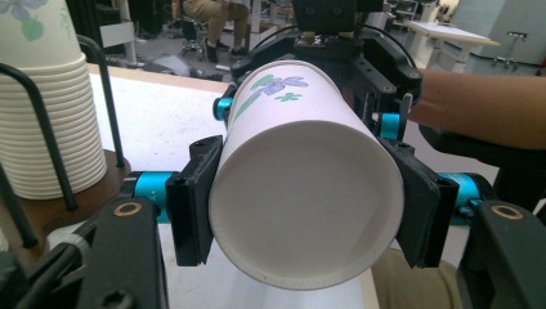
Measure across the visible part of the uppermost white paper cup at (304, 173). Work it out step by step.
Physical size ≈ 5.3 cm
Edge pixels: (217, 242), (365, 127)
Apparent size = √((365 - 217)² + (242 - 127)²) = 187 px
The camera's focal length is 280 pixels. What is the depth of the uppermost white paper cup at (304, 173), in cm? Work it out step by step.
Distance = focal length · physical size / apparent size = 280 · 5.3 / 187 = 7.9 cm
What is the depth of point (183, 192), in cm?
7.3
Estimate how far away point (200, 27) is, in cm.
298.5
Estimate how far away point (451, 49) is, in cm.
303.6
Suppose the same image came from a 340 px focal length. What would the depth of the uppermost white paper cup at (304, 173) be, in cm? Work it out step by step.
Distance = focal length · physical size / apparent size = 340 · 5.3 / 187 = 9.6 cm
